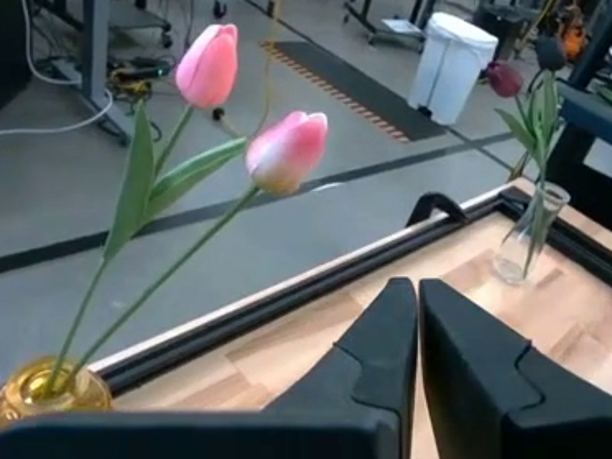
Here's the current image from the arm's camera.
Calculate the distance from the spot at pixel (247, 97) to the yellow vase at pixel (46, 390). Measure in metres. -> 2.790 metres
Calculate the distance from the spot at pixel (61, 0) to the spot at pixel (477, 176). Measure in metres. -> 2.427 metres
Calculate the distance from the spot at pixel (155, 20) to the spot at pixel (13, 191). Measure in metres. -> 1.710 metres
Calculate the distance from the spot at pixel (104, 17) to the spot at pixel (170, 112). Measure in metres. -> 0.529 metres
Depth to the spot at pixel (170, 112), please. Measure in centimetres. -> 267.4 centimetres
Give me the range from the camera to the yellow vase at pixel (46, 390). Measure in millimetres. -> 354 millimetres
